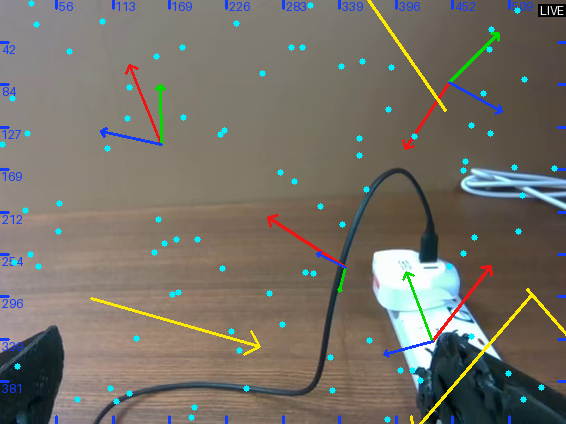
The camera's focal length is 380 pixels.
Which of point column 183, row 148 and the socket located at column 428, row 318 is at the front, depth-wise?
the socket located at column 428, row 318
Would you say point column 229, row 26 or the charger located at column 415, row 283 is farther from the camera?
point column 229, row 26
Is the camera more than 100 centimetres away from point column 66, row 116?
no
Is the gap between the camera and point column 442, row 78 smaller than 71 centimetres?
yes
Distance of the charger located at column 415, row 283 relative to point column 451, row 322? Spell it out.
four centimetres
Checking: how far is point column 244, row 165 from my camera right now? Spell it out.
sixty-one centimetres
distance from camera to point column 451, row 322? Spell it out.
thirty-three centimetres
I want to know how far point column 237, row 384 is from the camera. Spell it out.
thirty centimetres
